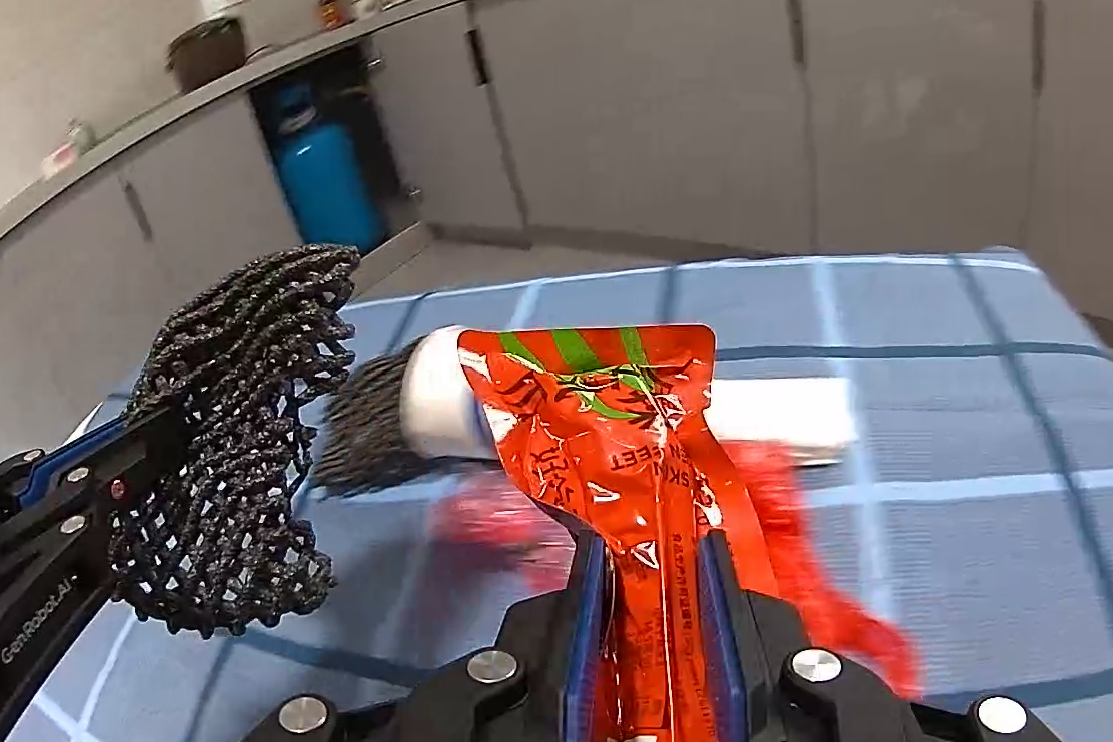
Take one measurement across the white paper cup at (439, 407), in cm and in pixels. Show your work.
Physical size ≈ 6.4 cm
Edge pixels: (422, 338), (453, 459)
Size in the image = √((453 - 422)² + (459 - 338)²) = 125 px
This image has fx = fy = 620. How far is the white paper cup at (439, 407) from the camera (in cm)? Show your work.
Distance from the camera = focal length × physical size / size in the image = 620 × 6.4 / 125 = 31.7 cm
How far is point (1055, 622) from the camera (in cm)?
20.0
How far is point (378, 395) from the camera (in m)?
0.36
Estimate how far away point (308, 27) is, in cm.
175.9
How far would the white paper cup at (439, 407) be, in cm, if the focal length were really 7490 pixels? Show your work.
Distance from the camera = focal length × physical size / size in the image = 7490 × 6.4 / 125 = 383.5 cm
